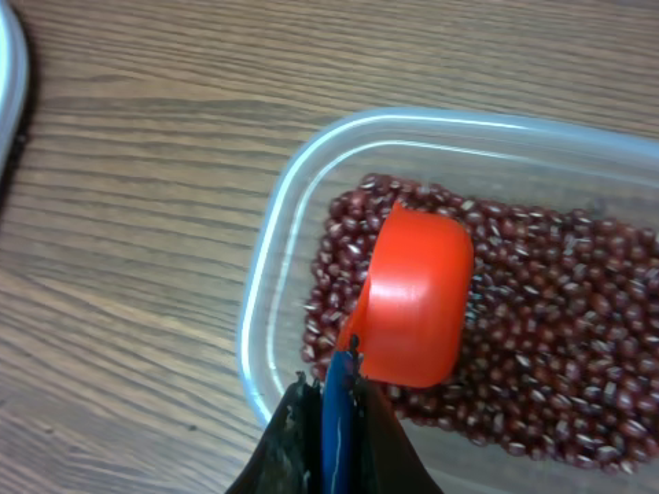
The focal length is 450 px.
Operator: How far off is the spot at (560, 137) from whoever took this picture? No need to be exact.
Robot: I'd say 5 inches.
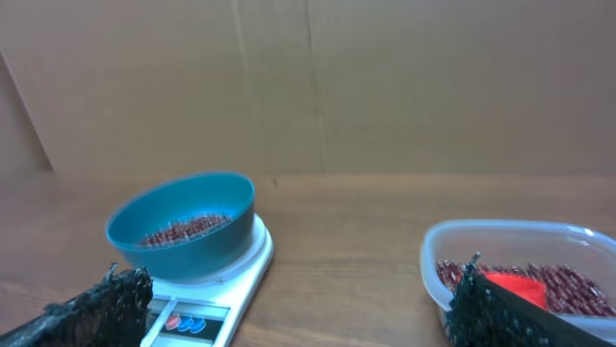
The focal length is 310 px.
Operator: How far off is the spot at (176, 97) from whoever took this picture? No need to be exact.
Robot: I'd say 27 inches.
